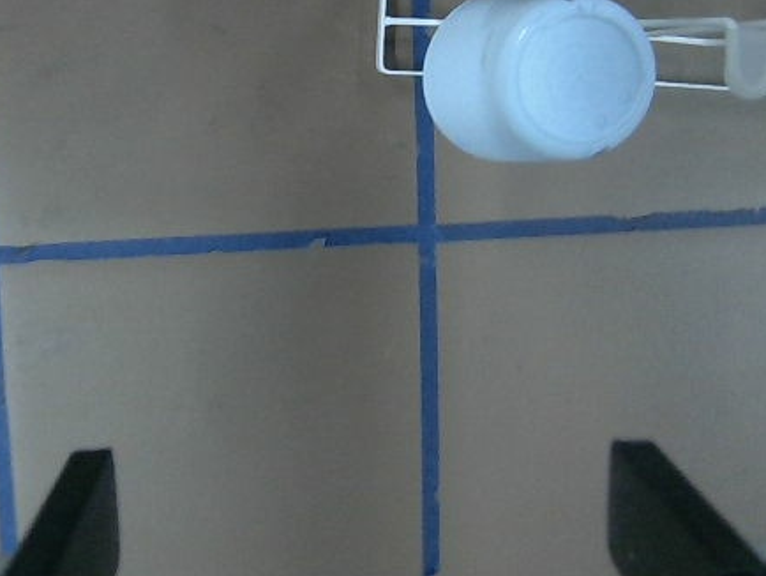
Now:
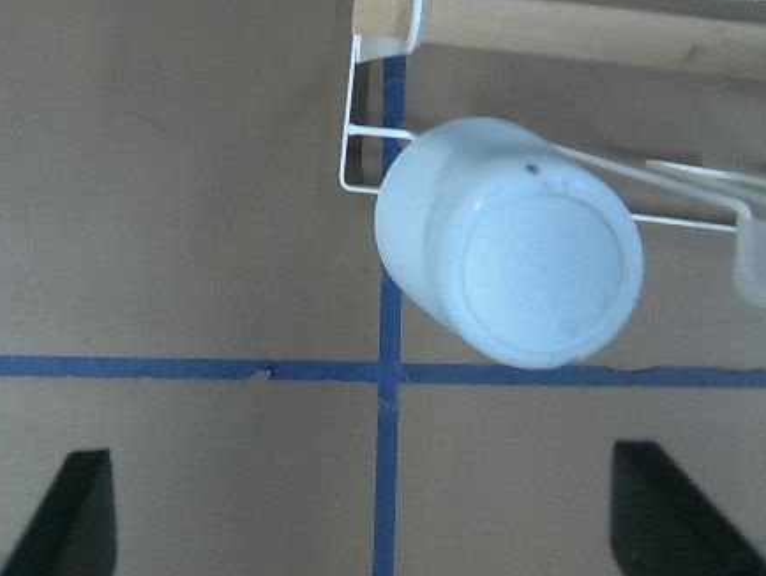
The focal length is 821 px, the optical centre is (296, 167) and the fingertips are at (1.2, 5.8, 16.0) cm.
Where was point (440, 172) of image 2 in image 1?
[487, 16]
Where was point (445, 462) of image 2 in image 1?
[479, 307]
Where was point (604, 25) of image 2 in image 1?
out of view
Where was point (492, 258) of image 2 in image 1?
[539, 70]
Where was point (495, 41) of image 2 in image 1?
out of view
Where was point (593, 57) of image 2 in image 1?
out of view
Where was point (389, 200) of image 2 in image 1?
[436, 58]
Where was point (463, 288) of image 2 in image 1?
[518, 97]
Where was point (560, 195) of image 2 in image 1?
[590, 16]
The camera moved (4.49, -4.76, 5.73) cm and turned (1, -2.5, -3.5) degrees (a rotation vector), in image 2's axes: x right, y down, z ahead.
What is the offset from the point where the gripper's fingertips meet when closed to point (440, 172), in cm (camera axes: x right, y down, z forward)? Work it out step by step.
Same point in image 1: (487, 16)
Lens distortion: small
Corrected for the turn = (487, 16) rotated by (-1, 2.5, 3.5) degrees = (533, 42)
Parallax in y = 42 - 172 = -130 px
Pixels from centre = 42 - 167 = -125 px
Depth = (focal length · move down - pixels from centre · move ahead) / parallax = (821 · (-4.76) - (-125) · 5.73) / (-130) = (-3907.96 - (-716.25)) / (-130) = -3191.71 / (-130) = 24.6 cm
Right of the camera = (x - centre x) · depth / focal length = (440 - 296) · 24.6 / 821 = 4.3 cm
Down from the camera = (y - centre y) · depth / focal length = (172 - 167) · 24.6 / 821 = 0.1 cm
From the fingertips = (right, down, depth) - fingertips = (4.3, 0.1, 24.6) - (1.2, 5.8, 16.0) = (3.1, -5.7, 8.6) cm
Is that point where the fingertips would close? no
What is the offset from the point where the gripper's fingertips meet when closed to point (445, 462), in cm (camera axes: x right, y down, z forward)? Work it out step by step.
Same point in image 1: (479, 307)
Lens distortion: small
Corrected for the turn = (479, 307) rotated by (-1, 2.5, 3.5) degrees = (508, 336)
Parallax in y = 336 - 462 = -126 px
Pixels from centre = 336 - 167 = 169 px
Depth = (focal length · move down - pixels from centre · move ahead) / parallax = (821 · (-4.76) - 169 · 5.73) / (-126) = (-3907.96 - 968.37) / (-126) = -4876.33 / (-126) = 38.7 cm
Right of the camera = (x - centre x) · depth / focal length = (445 - 296) · 38.7 / 821 = 7.0 cm
Down from the camera = (y - centre y) · depth / focal length = (462 - 167) · 38.7 / 821 = 13.9 cm
From the fingertips = (right, down, depth) - fingertips = (7.0, 13.9, 38.7) - (1.2, 5.8, 16.0) = (5.8, 8.1, 22.7) cm
Is that point where the fingertips would close? no
